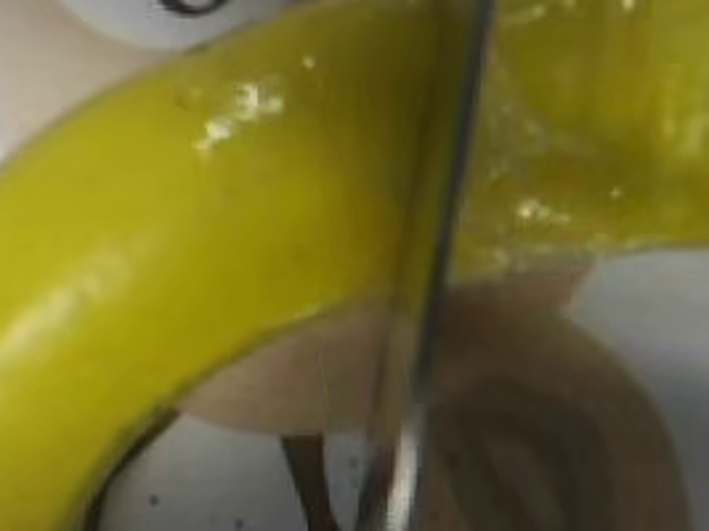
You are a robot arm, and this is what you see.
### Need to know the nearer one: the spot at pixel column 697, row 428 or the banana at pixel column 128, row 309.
banana at pixel column 128, row 309

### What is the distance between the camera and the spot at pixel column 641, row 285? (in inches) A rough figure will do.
7

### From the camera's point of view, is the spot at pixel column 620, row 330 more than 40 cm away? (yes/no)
no

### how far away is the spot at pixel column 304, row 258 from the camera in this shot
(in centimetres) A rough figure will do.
13

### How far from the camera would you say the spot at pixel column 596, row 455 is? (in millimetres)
167

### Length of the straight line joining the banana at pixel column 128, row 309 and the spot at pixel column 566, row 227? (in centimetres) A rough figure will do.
5

